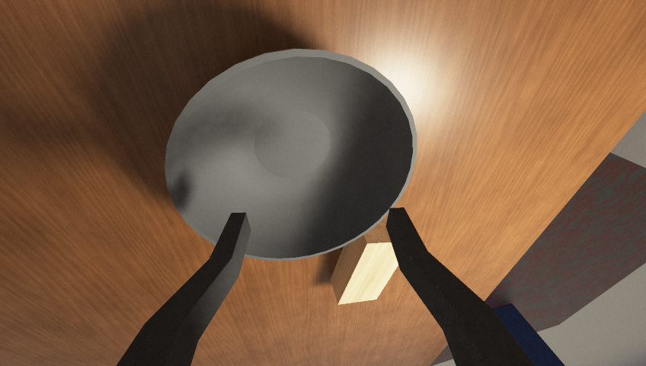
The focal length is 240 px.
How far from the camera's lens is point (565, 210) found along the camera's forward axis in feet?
5.67

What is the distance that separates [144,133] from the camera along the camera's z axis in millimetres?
159

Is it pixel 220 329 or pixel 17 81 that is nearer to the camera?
pixel 17 81

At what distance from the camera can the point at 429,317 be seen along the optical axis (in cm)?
51.1

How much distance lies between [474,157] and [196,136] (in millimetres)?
252

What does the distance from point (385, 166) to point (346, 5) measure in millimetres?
106

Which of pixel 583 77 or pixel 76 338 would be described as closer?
pixel 583 77

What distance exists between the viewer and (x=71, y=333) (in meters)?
0.26

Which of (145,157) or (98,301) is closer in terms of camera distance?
(145,157)

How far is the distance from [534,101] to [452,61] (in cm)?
10.9

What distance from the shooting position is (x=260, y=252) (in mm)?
182

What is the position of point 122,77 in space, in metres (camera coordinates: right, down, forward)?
(-0.115, -0.060, 0.138)

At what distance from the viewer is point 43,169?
0.517 ft

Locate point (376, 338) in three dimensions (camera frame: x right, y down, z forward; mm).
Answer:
(114, 330, 513)

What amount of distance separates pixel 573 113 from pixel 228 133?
0.33 m

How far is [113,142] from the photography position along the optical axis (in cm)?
15.8

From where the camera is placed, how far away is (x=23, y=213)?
0.17m
